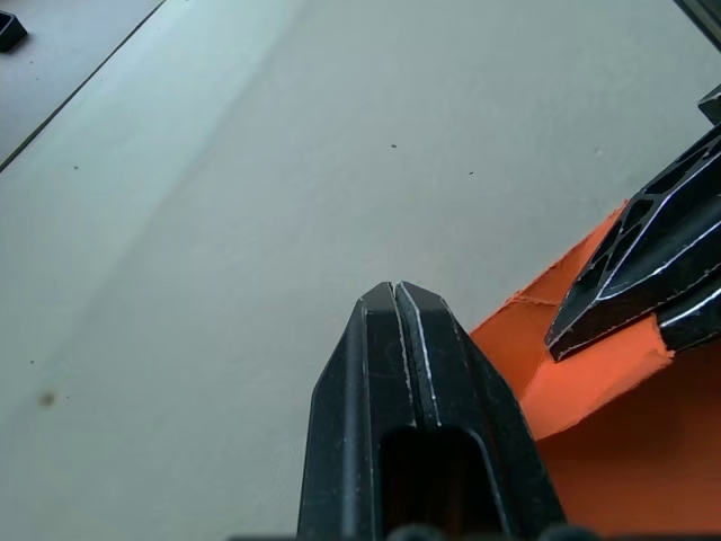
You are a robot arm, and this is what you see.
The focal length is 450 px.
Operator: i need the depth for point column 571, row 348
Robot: 97 millimeters.
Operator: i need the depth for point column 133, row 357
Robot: 105 millimeters.
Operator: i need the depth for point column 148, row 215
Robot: 123 millimeters.
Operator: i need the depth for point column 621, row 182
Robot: 121 millimeters.
